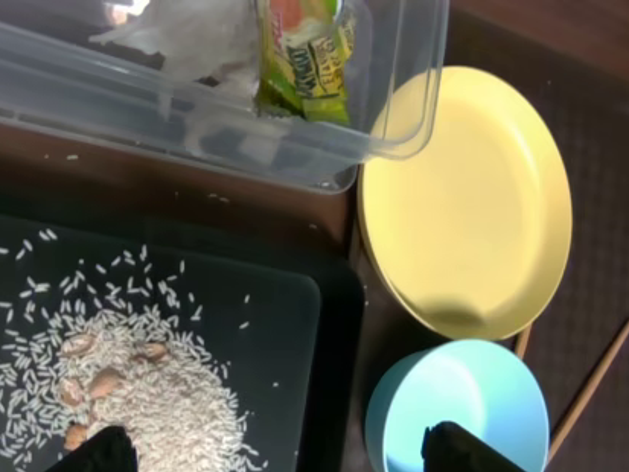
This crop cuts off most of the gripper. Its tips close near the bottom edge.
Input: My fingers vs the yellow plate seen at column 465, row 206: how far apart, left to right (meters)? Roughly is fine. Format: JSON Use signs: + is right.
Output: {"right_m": 0.14}
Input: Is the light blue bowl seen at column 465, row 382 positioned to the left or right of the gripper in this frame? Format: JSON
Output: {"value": "right"}
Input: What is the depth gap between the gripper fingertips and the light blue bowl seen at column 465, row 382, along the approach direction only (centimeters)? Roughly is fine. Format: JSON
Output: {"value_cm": 20}
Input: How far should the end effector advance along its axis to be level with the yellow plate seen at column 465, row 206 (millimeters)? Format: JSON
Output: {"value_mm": 271}
